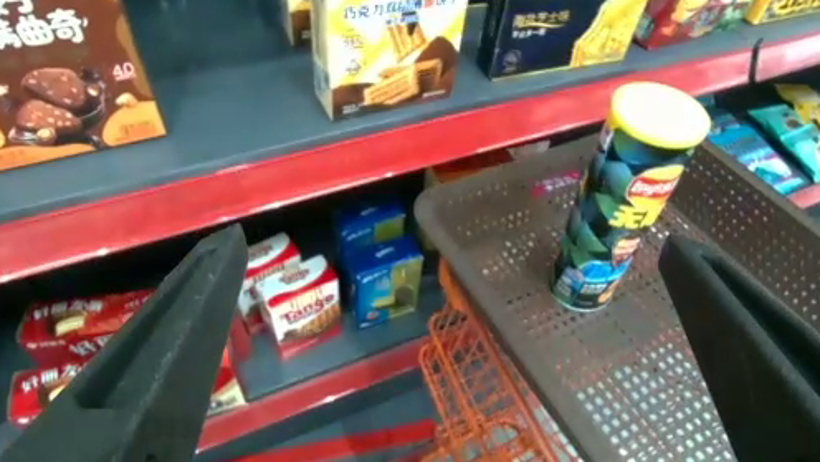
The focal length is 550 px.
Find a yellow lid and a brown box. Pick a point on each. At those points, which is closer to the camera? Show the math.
Yellow lid: at (655, 113), depth: about 38.4 cm
Brown box: at (15, 55), depth: about 34.6 cm
Comparison: 34.6 < 38.4
Closer to the camera: brown box
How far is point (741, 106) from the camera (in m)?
1.10
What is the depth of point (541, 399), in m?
0.40
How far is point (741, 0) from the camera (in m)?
0.57
